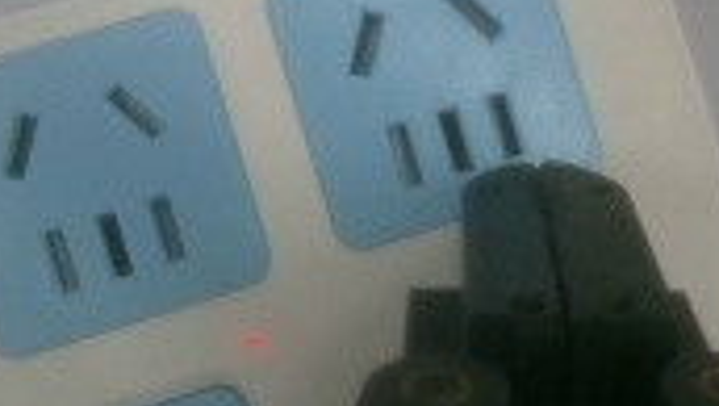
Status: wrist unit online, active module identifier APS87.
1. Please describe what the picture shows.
The picture shows a dark robotic gripper above a pale power strip with blue socket panels and a small red light.
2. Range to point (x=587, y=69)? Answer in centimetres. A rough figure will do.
11 cm
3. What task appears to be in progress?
The gripper appears to be positioned over a power strip, possibly to interact with it, although the exact task is unclear.
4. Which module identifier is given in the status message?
The active module identifier is APS87.
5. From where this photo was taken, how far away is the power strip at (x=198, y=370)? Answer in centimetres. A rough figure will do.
11 cm
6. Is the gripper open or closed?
It appears closed.
